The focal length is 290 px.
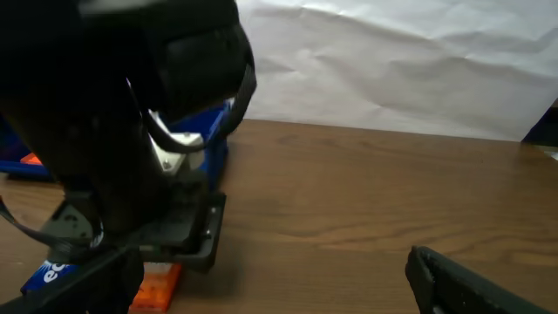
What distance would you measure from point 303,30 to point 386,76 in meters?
0.177

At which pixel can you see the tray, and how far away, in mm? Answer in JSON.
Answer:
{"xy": [214, 159], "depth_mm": 385}

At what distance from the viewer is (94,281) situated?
7.2cm

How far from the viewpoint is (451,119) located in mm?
576

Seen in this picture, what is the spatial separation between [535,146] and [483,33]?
288 mm

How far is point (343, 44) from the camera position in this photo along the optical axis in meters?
0.508

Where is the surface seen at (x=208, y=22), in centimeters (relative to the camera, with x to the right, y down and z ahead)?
(-3.4, -6.8, 14.1)

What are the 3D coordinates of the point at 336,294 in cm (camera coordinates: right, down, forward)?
(5.6, 12.8, 27.1)

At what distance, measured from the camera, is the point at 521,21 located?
0.478 metres

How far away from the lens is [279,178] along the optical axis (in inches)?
16.99

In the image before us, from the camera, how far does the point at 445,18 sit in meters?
0.480

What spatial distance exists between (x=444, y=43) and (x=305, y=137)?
0.967 ft

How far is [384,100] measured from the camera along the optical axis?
56.0cm

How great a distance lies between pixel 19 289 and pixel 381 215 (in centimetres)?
38.8

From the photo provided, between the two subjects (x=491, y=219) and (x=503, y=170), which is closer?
(x=491, y=219)

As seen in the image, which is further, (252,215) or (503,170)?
(503,170)

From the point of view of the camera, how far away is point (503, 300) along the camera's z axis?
0.063 meters

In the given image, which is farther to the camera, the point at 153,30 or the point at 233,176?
the point at 233,176
